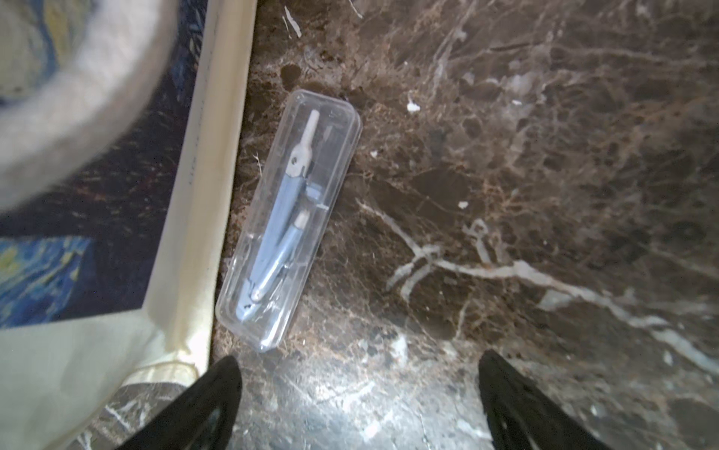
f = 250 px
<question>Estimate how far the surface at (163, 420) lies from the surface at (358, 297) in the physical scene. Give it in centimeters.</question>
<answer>about 9.1 cm</answer>
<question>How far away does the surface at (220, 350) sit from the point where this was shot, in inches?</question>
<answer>about 6.7 in</answer>
